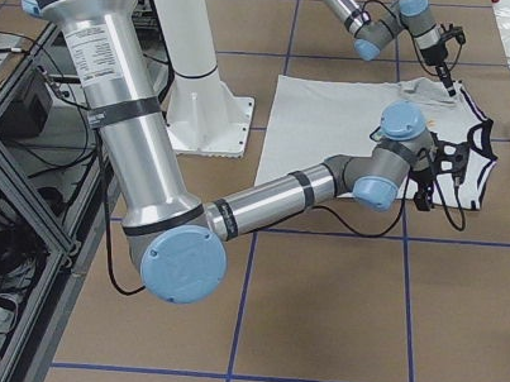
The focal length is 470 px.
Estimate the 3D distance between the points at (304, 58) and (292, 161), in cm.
51.4
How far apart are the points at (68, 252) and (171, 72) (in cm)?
121.7
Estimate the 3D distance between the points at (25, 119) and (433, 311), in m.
2.38
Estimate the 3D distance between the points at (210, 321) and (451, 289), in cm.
58.8
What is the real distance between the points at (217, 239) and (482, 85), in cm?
132.4
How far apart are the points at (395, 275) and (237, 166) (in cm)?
57.5
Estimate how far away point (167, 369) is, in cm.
103.1
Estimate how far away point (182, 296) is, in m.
0.66
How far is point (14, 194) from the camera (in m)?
1.77
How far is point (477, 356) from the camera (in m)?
1.05
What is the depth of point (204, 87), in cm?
130.7
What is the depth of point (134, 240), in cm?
64.3
